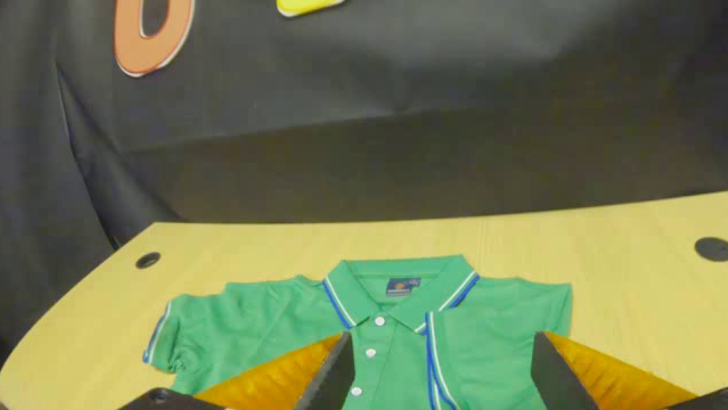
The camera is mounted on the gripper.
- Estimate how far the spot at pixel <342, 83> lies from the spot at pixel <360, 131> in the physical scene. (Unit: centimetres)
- Roughly 7.5 cm.
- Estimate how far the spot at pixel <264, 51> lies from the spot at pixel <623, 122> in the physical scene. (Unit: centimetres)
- Roughly 48.9 cm.
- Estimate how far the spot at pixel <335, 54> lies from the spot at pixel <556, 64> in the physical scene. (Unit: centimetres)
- Roughly 27.1 cm.
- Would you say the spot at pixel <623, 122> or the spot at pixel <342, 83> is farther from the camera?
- The spot at pixel <342, 83>.
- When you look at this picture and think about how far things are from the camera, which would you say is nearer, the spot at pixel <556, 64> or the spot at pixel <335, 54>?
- The spot at pixel <556, 64>.
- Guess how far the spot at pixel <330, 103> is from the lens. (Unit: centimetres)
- Roughly 45.9 cm.
